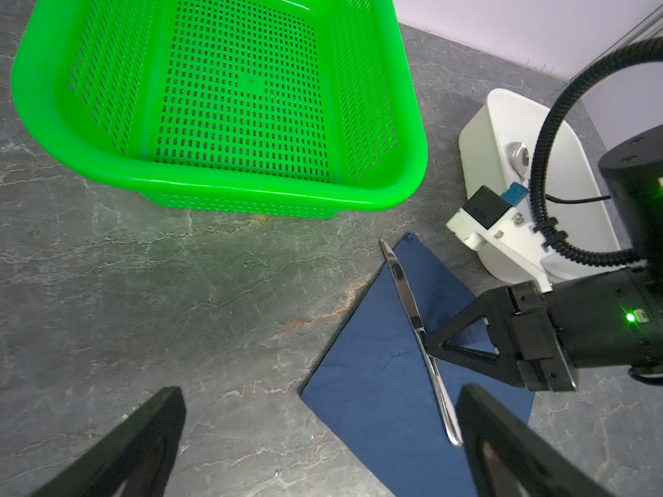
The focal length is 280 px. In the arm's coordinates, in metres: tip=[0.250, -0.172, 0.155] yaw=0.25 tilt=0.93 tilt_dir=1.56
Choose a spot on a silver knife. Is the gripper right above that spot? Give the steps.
Silver knife: at (402, 285)
Where the gripper would land: (251, 392)
Gap right in the image ≈ 0.146 m
Gap up in the image ≈ 0.090 m
Image right, in the arm's axes = (cos(yaw), sin(yaw)) = (cos(0.25), sin(0.25)) = (0.969, 0.247)
Image up, in the arm's axes = (-sin(yaw), cos(yaw)) = (-0.247, 0.969)
Move = gap right * image right + gap up * image up = 0.146 * (0.969, 0.247) + 0.090 * (-0.247, 0.969) = (0.119, 0.123) m
New position = tip + move = (0.250, -0.172) + (0.119, 0.123) = (0.369, -0.049) m
Distance to move = sqrt(0.119^2 + 0.123^2) = 0.171 m
Lined up (within 0.02 m)? 0.171 >= 0.02, so no
